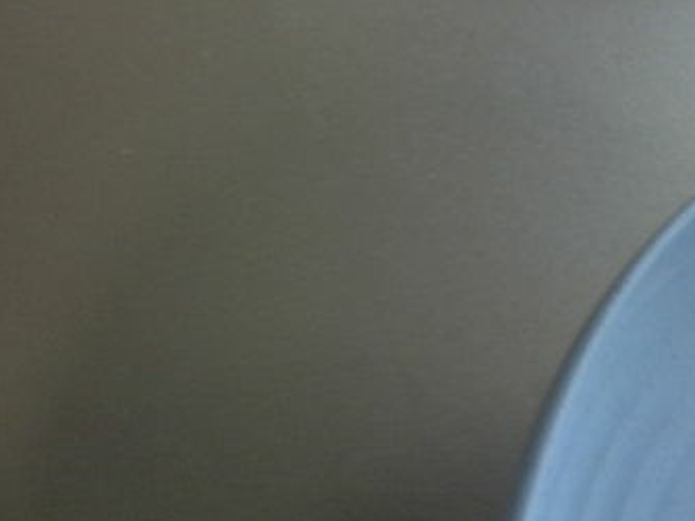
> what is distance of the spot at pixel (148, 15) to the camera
roughly 9 in
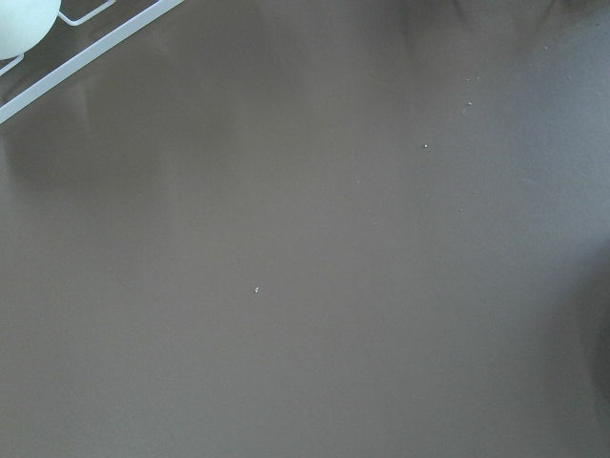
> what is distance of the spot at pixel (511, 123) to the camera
roughly 14 in
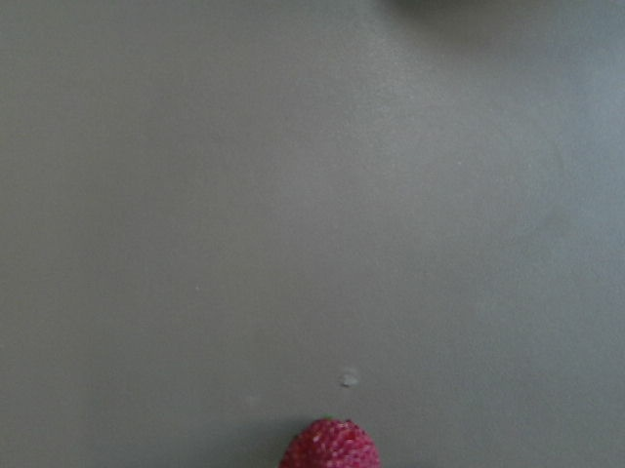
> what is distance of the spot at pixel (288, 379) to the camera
roughly 6 in
